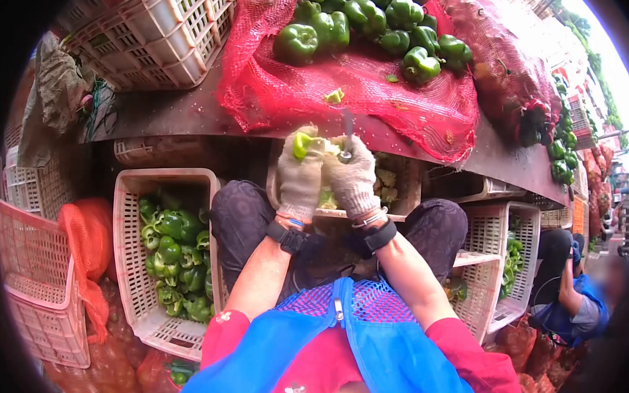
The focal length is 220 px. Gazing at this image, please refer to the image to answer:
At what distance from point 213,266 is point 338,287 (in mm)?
300

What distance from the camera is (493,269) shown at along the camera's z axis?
51.7cm

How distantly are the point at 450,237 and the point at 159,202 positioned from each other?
2.399 ft

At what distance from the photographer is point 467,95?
1.316 feet

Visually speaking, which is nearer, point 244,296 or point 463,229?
point 244,296

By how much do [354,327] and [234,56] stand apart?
0.415m

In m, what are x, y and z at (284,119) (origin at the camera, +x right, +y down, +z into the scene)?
(-0.057, -0.144, 0.383)

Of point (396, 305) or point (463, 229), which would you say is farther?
point (463, 229)

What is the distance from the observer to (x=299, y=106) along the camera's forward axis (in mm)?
343

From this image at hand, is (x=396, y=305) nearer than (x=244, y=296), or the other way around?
(x=396, y=305)

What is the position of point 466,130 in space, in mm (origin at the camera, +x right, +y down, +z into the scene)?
(336, -153, 380)

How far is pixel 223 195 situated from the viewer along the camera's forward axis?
0.300 m

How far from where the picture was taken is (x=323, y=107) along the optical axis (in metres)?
0.354

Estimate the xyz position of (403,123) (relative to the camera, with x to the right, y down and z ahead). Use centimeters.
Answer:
(18.5, -15.5, 40.8)

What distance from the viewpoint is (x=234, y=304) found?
26.3 cm

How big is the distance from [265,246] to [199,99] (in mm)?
338

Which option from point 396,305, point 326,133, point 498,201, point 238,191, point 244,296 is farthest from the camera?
point 498,201

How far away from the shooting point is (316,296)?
10.35 inches

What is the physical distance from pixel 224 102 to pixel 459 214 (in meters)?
0.466

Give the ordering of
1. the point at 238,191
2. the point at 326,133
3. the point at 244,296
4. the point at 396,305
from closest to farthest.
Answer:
the point at 396,305 < the point at 244,296 < the point at 238,191 < the point at 326,133

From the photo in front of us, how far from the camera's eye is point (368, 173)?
12.03 inches

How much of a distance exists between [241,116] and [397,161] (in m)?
0.415

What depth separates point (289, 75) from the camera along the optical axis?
36.8cm
